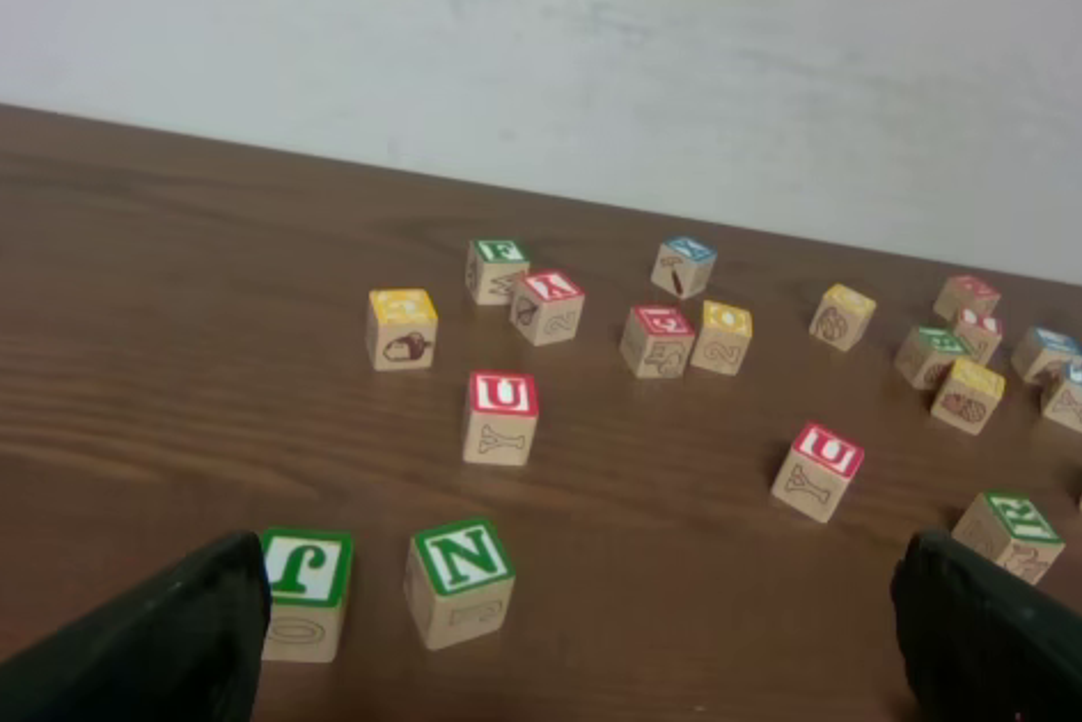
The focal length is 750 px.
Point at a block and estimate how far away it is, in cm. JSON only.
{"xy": [308, 553], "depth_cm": 24.8}
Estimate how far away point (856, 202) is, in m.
0.649
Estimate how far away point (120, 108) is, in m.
0.560
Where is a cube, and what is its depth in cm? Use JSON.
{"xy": [461, 571], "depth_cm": 25.5}
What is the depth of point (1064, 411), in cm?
47.9
